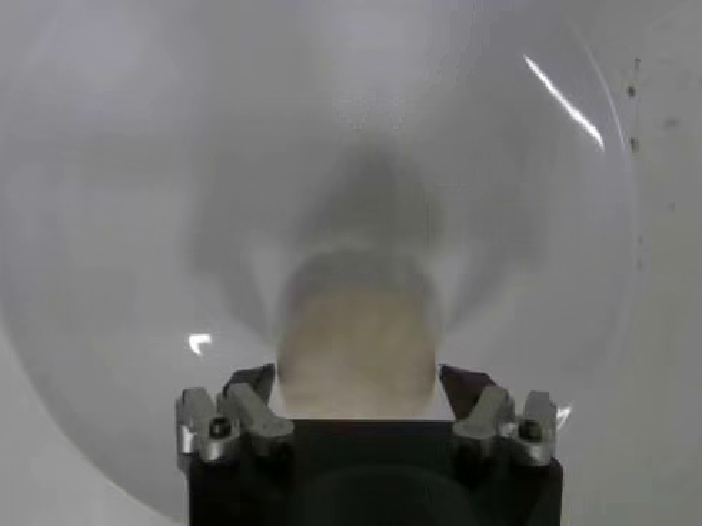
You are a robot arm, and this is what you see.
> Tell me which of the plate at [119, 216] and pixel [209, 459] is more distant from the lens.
plate at [119, 216]
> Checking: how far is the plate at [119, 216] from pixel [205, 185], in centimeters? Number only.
4.5
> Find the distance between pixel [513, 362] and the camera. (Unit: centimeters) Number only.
26.6
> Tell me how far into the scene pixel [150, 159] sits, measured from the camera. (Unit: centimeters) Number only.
23.1
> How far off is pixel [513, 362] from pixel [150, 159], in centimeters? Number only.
22.3
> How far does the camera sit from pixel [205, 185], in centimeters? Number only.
23.8
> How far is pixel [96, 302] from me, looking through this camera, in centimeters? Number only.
23.1
